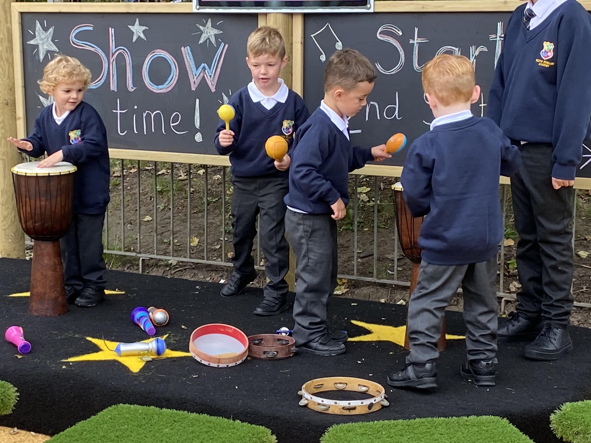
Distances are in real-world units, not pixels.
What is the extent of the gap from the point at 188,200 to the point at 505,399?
4231 mm

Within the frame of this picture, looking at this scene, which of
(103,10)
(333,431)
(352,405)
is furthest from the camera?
(103,10)

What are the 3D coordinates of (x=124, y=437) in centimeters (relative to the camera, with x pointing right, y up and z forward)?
(-59, -75, 340)

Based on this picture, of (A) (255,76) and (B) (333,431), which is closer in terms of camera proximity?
(B) (333,431)

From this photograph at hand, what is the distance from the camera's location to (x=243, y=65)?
19.8 ft

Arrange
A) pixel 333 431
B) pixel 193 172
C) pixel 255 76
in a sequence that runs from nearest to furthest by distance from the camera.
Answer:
pixel 333 431 → pixel 255 76 → pixel 193 172

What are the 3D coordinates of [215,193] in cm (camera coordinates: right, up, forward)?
(-73, 26, 898)

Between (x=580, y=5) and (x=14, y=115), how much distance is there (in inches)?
154

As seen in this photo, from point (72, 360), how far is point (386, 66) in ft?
8.02

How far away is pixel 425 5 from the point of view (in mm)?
5536

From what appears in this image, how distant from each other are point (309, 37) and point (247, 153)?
0.88 m

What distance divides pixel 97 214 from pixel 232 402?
187 cm

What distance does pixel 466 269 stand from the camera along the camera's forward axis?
4393mm

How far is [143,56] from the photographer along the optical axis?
6311 millimetres

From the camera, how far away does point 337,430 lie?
3496 mm

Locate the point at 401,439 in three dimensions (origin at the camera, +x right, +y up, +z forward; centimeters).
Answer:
(36, -74, 338)

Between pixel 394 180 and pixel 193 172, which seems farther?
pixel 193 172

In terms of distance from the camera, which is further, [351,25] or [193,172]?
[193,172]

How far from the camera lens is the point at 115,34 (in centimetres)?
636

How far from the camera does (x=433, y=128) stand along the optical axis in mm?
4241

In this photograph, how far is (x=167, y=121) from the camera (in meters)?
6.29

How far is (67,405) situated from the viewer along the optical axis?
456 centimetres

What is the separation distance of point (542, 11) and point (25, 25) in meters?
3.57
